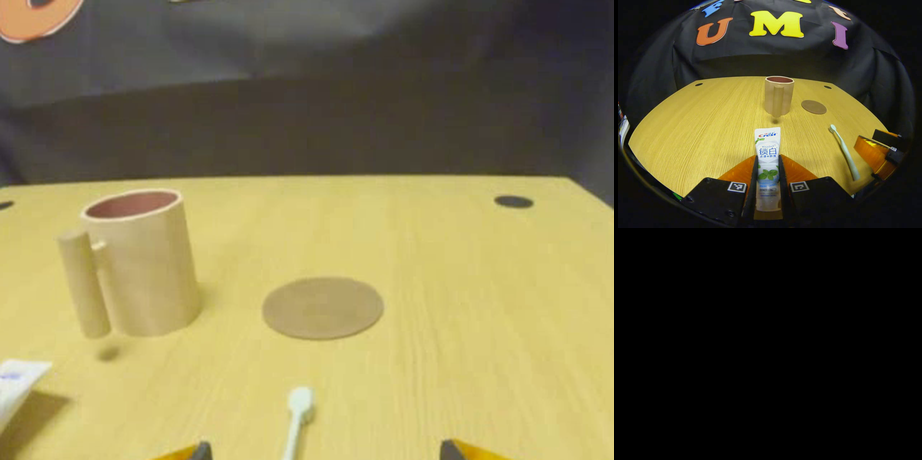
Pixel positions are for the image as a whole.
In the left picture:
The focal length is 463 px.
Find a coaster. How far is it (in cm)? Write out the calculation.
Position in the image: (323, 308)
Edge pixels: (263, 308), (383, 308)
Size in the image = 383 - 263 = 120 px
Physical size: about 9.3 cm
Depth = focal length * physical size / size in the image = 463 * 9.3 / 120 = 35.9 cm
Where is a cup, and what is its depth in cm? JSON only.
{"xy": [135, 267], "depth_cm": 29.6}
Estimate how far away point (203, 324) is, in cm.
33.1
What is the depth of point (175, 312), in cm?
32.1
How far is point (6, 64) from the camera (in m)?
0.754
